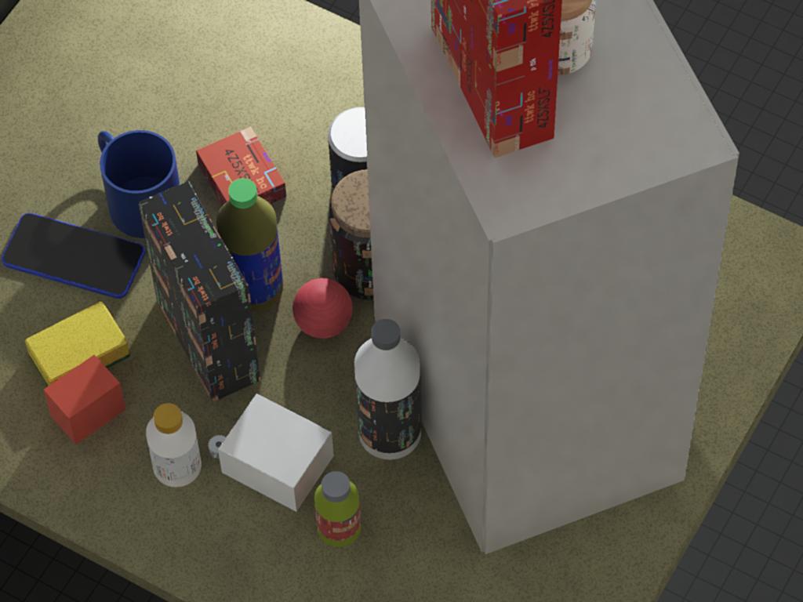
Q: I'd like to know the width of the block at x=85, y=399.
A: 0.08 metres.
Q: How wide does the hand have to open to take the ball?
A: 0.06 metres.
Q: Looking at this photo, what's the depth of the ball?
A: 2.90 metres.
